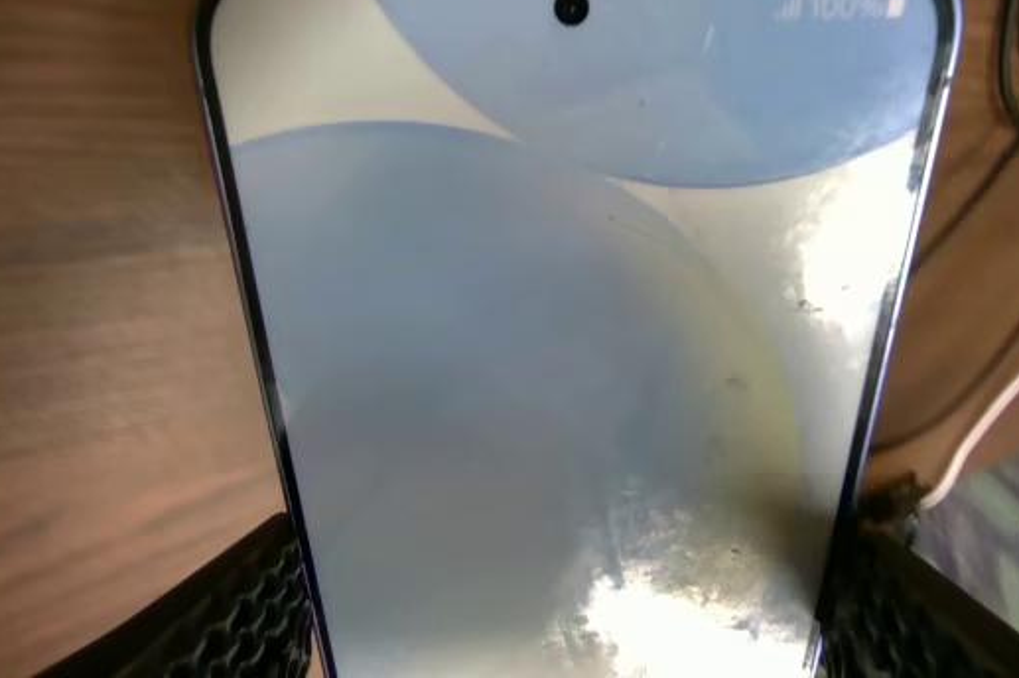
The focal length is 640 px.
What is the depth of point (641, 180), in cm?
6.9
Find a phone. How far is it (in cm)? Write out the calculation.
Position in the image: (574, 168)
Edge pixels: (249, 323), (891, 323)
Size in the image = 891 - 249 = 642 px
Physical size ≈ 7.6 cm
Distance from the camera = focal length · physical size / size in the image = 640 · 7.6 / 642 = 7.6 cm
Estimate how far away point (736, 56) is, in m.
0.065
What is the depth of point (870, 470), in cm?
49.4
